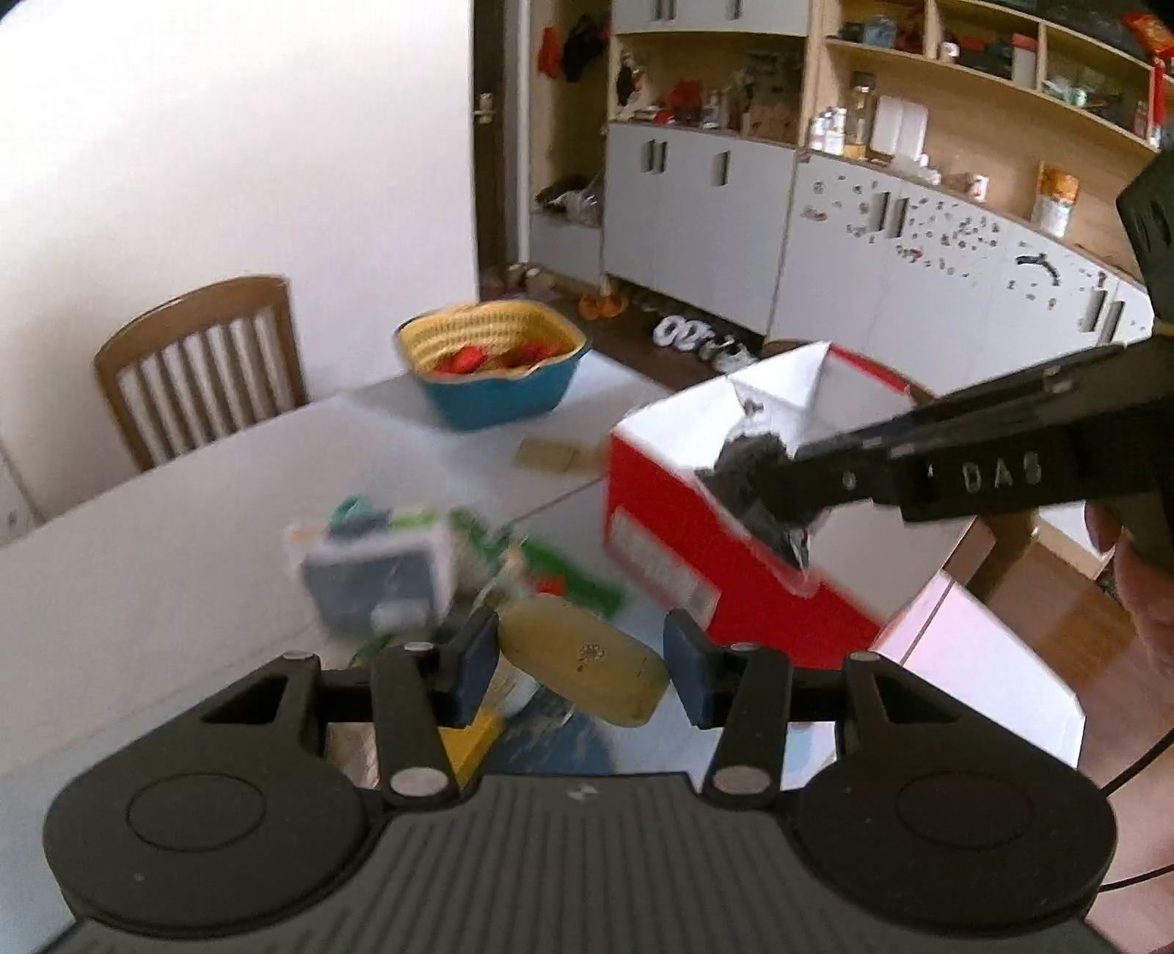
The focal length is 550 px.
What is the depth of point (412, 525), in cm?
31.9
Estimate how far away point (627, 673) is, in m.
0.132
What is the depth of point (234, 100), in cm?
73.1
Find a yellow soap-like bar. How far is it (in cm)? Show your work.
Position in the image: (577, 654)
Edge pixels: (557, 693), (600, 619)
Apparent size = sqrt((600 - 557)**2 + (693 - 619)**2) = 86 px
Real size ~ 2.3 cm
Depth = focal length * real size / apparent size = 550 * 2.3 / 86 = 14.7 cm
